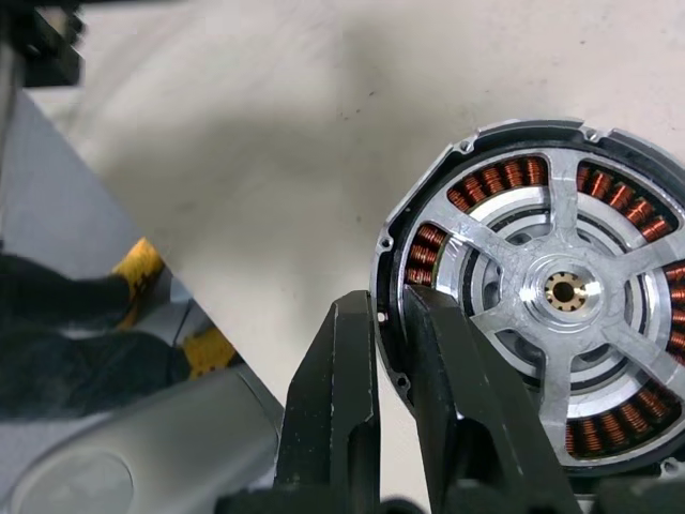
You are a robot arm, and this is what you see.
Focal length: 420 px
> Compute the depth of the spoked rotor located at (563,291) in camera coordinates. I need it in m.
0.094 m
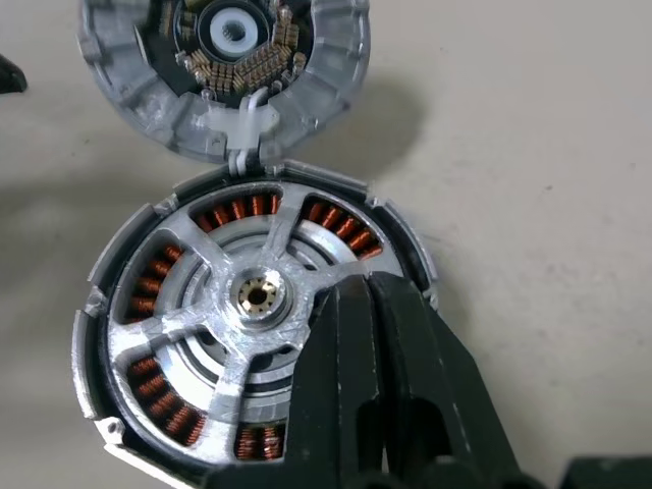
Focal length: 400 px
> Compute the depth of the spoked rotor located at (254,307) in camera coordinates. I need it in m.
0.105 m
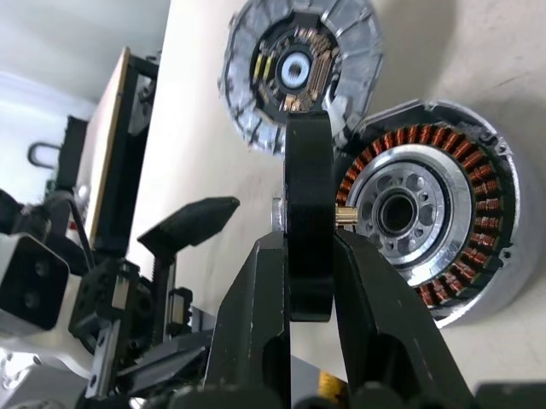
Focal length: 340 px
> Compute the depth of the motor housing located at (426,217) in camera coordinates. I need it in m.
0.133 m
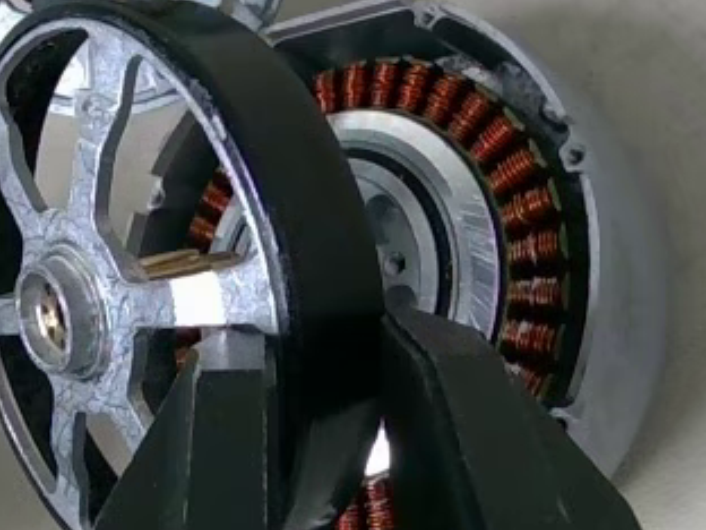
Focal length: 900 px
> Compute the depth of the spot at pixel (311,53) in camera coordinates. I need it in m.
0.159 m
